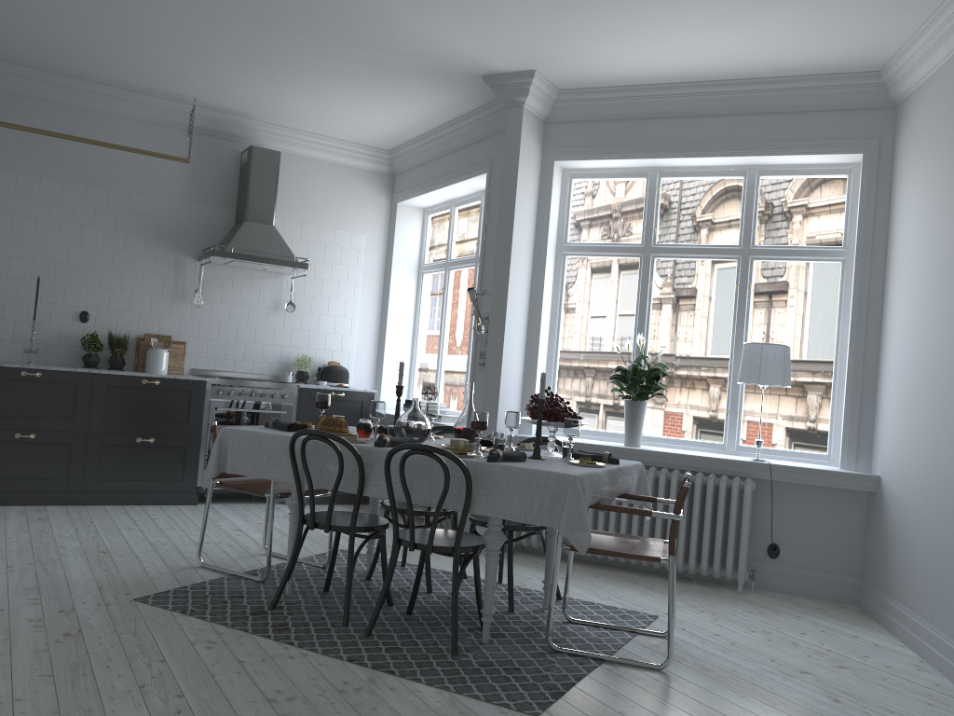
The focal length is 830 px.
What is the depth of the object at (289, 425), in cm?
456.3
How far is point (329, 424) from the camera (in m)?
4.515
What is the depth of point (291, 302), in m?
7.598
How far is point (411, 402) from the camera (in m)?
7.279
